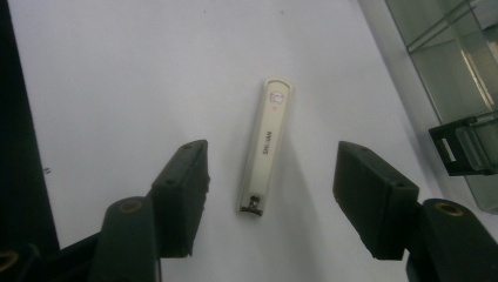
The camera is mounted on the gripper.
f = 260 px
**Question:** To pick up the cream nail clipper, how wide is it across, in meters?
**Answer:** Approximately 0.013m.

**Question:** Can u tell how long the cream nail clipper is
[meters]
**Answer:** Approximately 0.069m.

